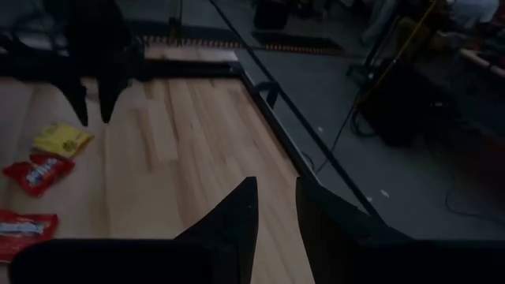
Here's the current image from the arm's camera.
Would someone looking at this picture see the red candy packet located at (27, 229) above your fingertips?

no

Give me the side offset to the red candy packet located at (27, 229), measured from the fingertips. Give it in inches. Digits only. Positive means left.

13.1

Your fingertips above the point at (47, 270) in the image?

yes

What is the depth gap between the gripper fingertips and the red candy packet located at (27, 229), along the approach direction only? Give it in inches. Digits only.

7.8

